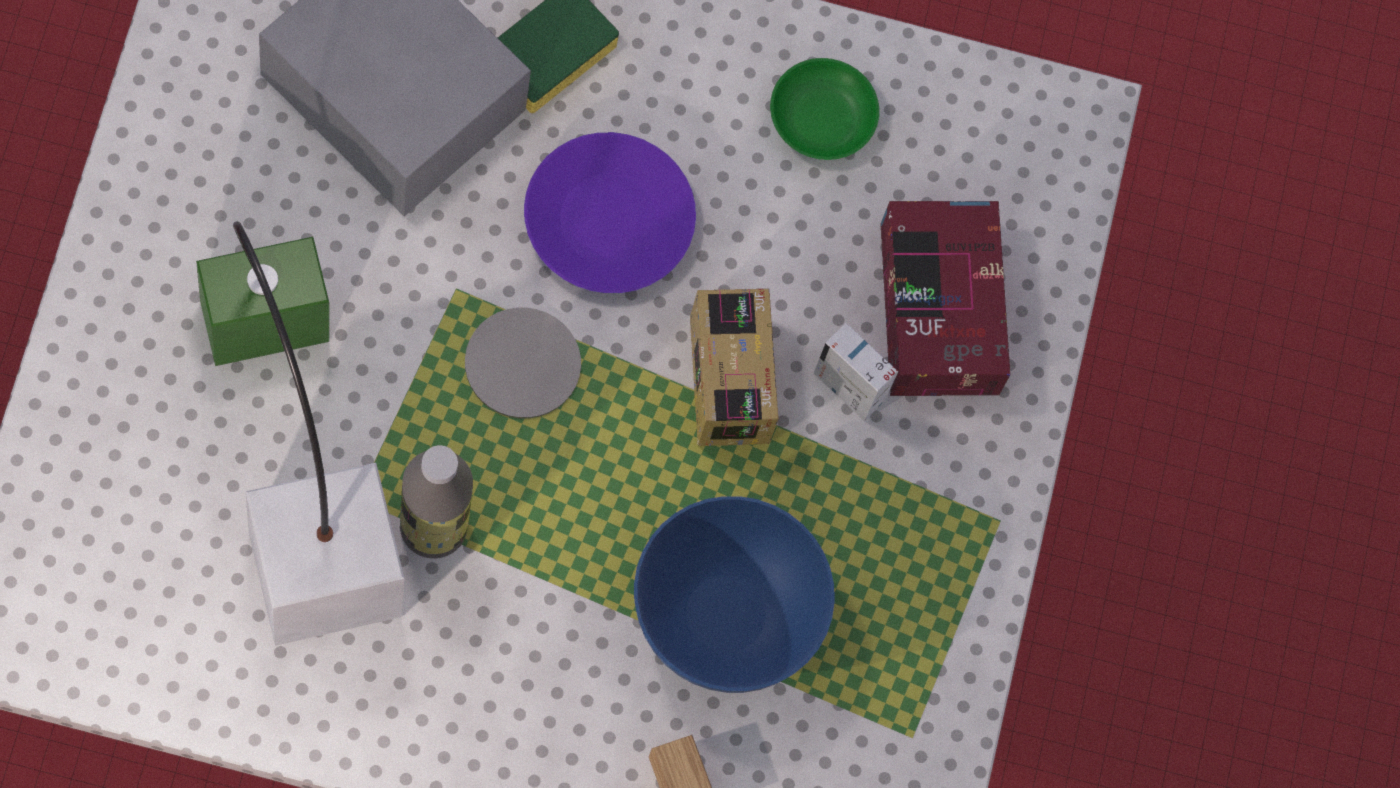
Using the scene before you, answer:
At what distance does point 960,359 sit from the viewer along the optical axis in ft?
10.696

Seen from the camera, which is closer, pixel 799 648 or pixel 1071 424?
pixel 799 648

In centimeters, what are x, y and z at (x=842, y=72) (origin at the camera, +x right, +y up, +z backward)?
(13.2, 29.8, -338.4)

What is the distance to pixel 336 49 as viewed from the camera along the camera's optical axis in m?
3.259

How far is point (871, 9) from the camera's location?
14.158ft

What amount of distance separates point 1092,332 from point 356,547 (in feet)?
4.502

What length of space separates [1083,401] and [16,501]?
1.437m

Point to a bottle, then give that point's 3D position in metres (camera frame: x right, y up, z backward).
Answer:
(435, 502), at (-0.223, -0.092, -3.079)

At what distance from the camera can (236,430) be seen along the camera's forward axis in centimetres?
323.7

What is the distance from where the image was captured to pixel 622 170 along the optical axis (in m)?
3.343

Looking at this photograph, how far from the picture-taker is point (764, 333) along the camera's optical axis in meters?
3.234

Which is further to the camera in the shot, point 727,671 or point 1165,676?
point 1165,676

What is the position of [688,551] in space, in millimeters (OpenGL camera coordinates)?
(-10, -139, -3220)

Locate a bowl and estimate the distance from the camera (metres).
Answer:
[824, 108], 3.385 metres

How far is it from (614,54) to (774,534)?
494 millimetres

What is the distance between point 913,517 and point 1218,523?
970 millimetres

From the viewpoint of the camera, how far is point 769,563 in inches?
127.11

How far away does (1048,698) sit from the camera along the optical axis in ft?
13.356
